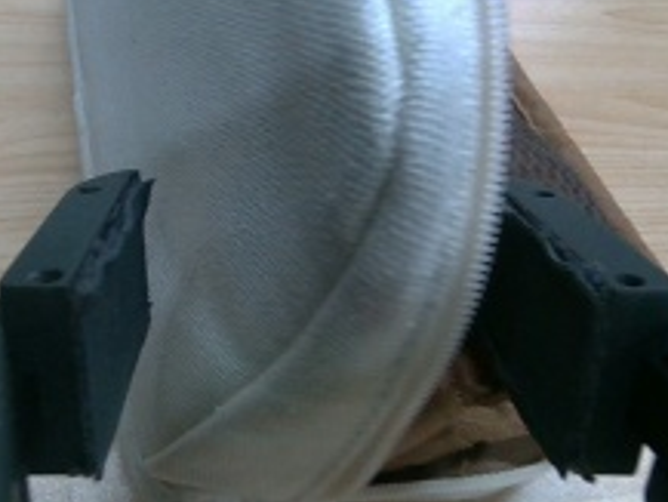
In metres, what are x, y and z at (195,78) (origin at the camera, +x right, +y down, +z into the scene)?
(-0.025, -0.031, 0.118)

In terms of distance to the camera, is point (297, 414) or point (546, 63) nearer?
point (297, 414)

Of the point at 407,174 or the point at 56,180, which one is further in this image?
the point at 56,180

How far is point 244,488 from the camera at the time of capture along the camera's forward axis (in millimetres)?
109

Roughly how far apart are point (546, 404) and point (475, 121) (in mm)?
38

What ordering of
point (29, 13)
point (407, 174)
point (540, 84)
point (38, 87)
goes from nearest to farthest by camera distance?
point (407, 174)
point (38, 87)
point (29, 13)
point (540, 84)

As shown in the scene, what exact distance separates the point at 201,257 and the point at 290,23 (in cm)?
3.6

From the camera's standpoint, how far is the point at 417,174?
0.08 m

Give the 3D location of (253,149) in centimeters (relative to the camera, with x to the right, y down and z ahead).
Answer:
(-1.2, -1.6, 10.1)

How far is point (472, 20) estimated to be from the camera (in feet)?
0.27

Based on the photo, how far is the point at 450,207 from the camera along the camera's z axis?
0.08m

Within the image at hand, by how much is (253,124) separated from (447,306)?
41mm

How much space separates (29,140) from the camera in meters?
0.19

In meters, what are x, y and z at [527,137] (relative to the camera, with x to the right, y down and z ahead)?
(0.048, -0.028, 0.171)

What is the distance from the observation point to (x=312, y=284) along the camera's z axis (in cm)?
8.9

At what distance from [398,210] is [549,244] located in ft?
0.07

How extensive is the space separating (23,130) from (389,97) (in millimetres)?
154

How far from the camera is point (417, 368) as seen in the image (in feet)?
0.29

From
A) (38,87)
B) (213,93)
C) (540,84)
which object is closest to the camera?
(213,93)

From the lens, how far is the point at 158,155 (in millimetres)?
116

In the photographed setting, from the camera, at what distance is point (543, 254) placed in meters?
0.09

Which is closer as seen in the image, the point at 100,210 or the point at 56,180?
the point at 100,210
